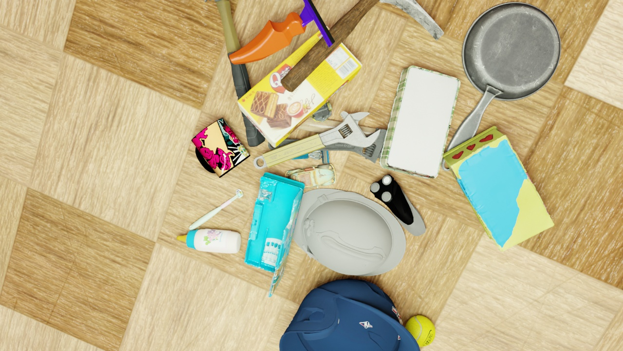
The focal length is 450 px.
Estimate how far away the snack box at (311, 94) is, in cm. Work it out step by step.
Edges: (254, 125), (343, 44)
Physical span: about 23.6 cm
Apparent span = sqrt((343 - 254)^2 + (125 - 44)^2) = 120 px
Distance = focal length * physical span / apparent span = 450 * 23.6 / 120 = 88.5 cm
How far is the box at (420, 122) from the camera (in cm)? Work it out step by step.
Edges: (434, 70), (408, 174)
Physical span: about 20.9 cm
Apparent span = sqrt((434 - 408)^2 + (174 - 70)^2) = 107 px
Distance = focal length * physical span / apparent span = 450 * 20.9 / 107 = 87.9 cm
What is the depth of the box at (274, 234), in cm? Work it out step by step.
Edges: (296, 181), (269, 296)
Physical span: about 24.6 cm
Apparent span = sqrt((296 - 269)^2 + (296 - 181)^2) = 118 px
Distance = focal length * physical span / apparent span = 450 * 24.6 / 118 = 93.8 cm
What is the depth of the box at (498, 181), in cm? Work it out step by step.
Edges: (469, 139), (527, 239)
Physical span: about 23.0 cm
Apparent span = sqrt((527 - 469)^2 + (239 - 139)^2) = 116 px
Distance = focal length * physical span / apparent span = 450 * 23.0 / 116 = 89.2 cm
